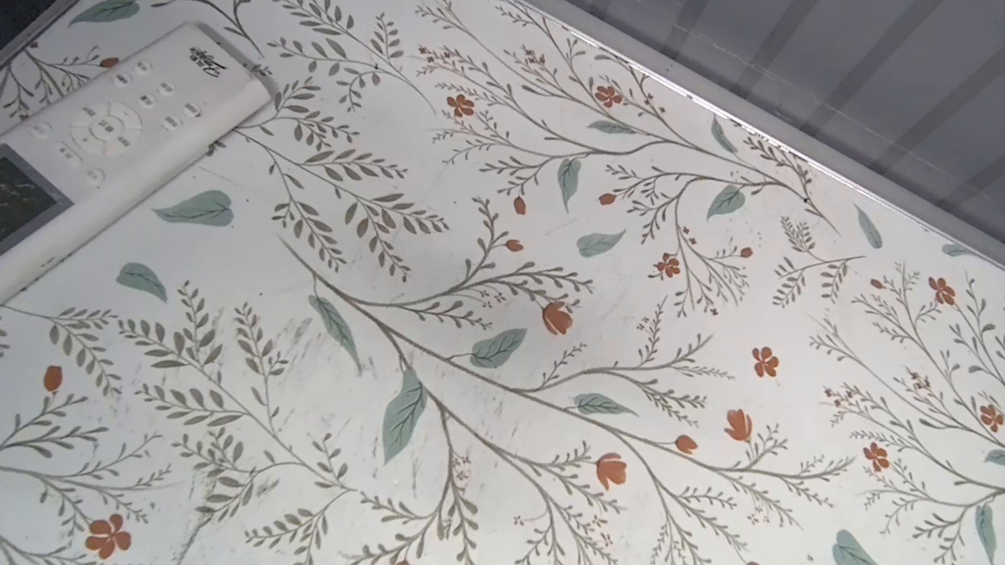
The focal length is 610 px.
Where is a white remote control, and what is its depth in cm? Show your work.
Location: (33, 194)
Endpoints: (36, 115), (105, 227)
Size in the image = sqrt((105 - 36)^2 + (227 - 115)^2) = 132 px
Actual size ≈ 5.5 cm
Distance = focal length * actual size / size in the image = 610 * 5.5 / 132 = 25.4 cm
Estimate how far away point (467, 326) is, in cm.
29.0
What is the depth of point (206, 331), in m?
0.259
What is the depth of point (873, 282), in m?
0.367
